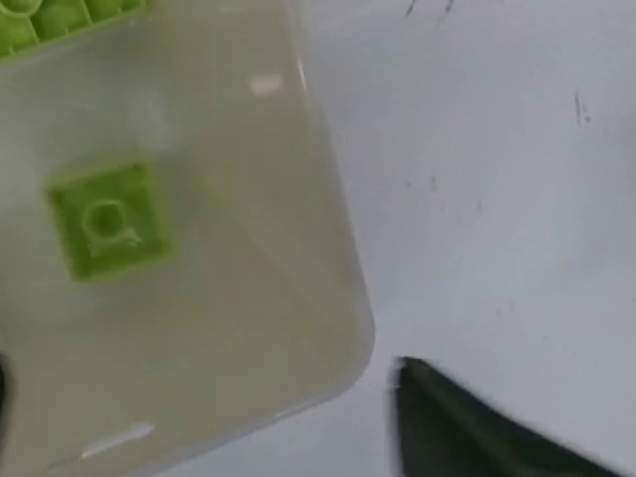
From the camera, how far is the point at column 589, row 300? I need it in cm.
About 33.6 cm
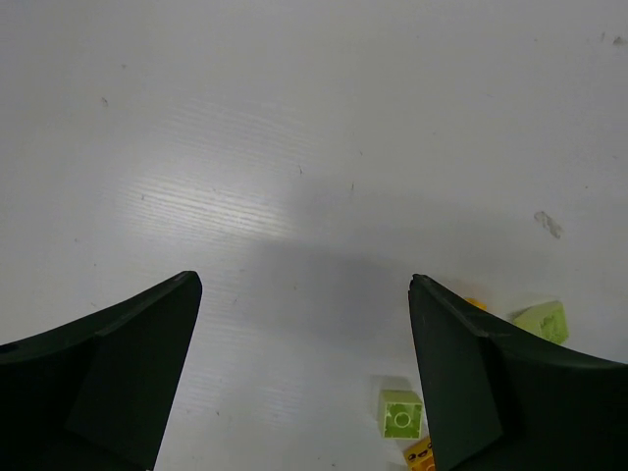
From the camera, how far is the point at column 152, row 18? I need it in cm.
About 30.9 cm
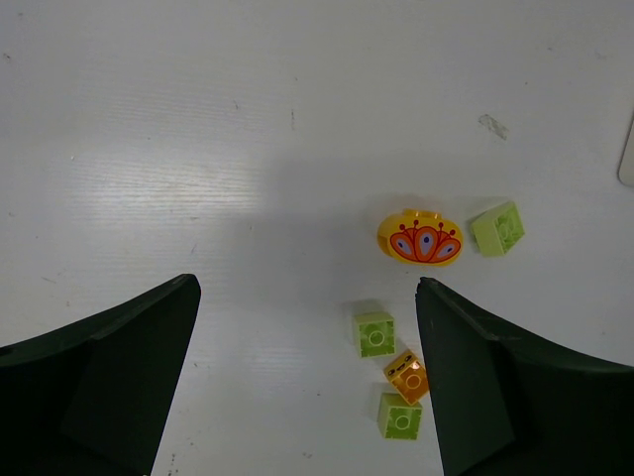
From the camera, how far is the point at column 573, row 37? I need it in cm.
About 33.3 cm
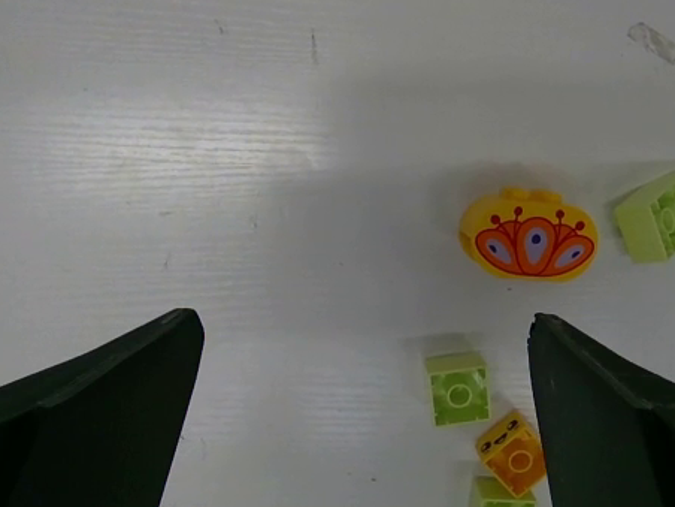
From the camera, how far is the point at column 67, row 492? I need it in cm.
About 9.4 cm
